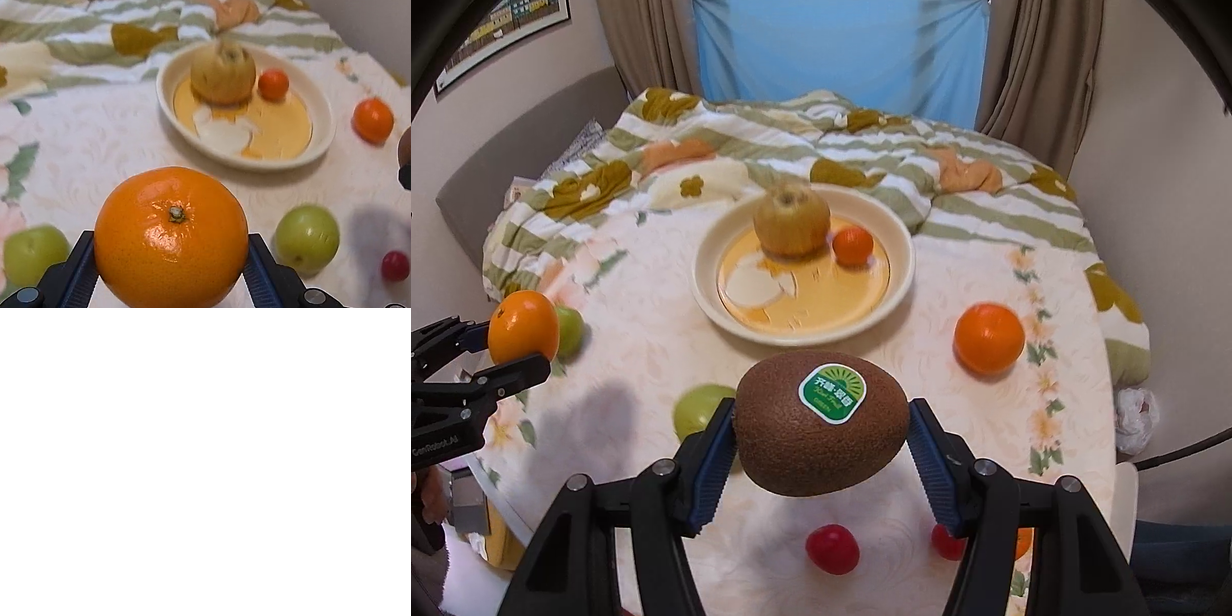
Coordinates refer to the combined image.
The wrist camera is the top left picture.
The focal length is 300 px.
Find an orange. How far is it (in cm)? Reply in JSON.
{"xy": [171, 242], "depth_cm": 8.8}
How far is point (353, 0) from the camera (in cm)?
89.5
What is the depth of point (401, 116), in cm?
36.6
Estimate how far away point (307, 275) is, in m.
0.222
